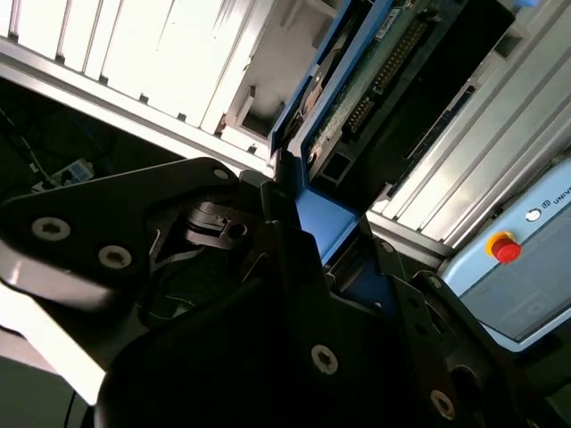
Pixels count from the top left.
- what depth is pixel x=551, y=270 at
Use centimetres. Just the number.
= 46.1
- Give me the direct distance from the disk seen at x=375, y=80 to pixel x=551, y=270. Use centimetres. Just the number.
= 48.9
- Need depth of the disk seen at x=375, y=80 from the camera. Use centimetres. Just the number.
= 11.5
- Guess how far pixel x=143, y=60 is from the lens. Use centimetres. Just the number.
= 33.2
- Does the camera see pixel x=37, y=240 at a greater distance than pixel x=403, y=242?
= no
